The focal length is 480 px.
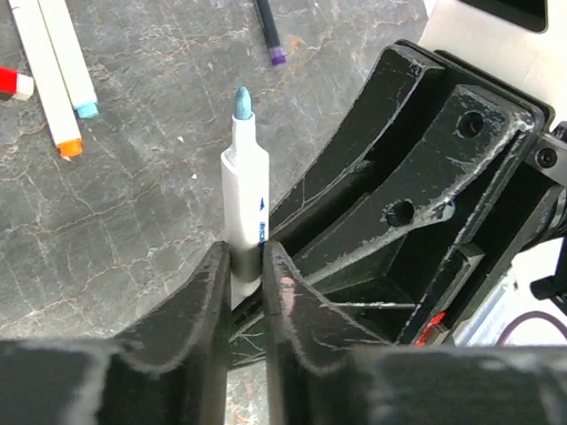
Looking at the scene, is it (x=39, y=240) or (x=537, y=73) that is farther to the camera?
(x=39, y=240)

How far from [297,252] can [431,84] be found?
70 millimetres

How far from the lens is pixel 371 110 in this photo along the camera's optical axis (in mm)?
164

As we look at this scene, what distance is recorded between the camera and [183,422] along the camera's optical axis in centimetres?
6.1

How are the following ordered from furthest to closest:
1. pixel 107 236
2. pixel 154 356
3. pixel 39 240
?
pixel 107 236 > pixel 39 240 > pixel 154 356

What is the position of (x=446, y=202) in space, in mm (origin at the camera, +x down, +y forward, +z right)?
(-3, 146, 48)

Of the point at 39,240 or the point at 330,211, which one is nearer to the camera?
the point at 330,211

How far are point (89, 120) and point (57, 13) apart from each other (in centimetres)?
5.4

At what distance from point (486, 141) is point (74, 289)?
0.19 m

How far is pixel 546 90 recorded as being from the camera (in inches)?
5.84

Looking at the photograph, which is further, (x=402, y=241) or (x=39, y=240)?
(x=39, y=240)

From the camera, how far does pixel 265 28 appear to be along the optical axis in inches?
13.61

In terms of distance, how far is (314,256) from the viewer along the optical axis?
155 millimetres

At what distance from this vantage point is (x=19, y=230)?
215 mm

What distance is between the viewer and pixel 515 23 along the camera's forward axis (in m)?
0.15

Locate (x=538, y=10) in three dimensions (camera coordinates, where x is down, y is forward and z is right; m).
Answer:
(-0.058, 0.140, 0.073)

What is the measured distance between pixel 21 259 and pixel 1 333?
3.3 cm

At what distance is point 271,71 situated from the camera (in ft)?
1.15

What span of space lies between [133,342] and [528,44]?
143 millimetres

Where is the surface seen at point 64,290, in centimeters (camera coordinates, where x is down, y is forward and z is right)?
(3.8, 22.7, -10.6)

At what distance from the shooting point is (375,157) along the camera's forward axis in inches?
6.48

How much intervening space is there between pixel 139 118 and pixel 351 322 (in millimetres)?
216

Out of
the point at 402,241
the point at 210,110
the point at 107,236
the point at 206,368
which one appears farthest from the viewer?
the point at 210,110
